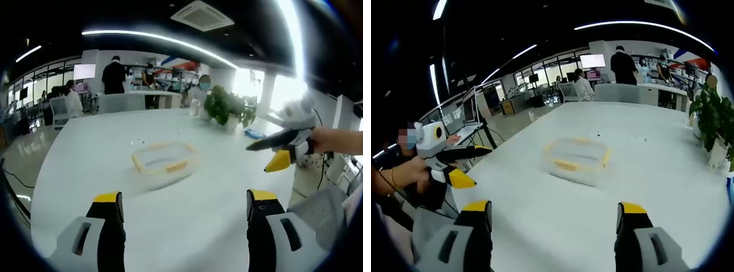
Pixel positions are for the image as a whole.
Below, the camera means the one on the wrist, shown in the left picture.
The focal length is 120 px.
<question>does the white table seen at (113, 147) sit closer to the lens than the potted plant seen at (226, 107) does</question>
<answer>yes</answer>
<question>Out of point (108, 176) and point (239, 127), which one is the farther away?</question>
<answer>point (239, 127)</answer>
<question>How much farther off is point (123, 58) than point (225, 92)?</question>
<answer>2863mm</answer>
<question>Say the depth of point (137, 132).</question>
<answer>599mm</answer>
<question>how far between the white table seen at (113, 147) and the potted plant seen at (226, 107)</question>
<answer>665mm</answer>
<question>Is the camera more than 740mm away from point (245, 184)?</question>
<answer>no</answer>
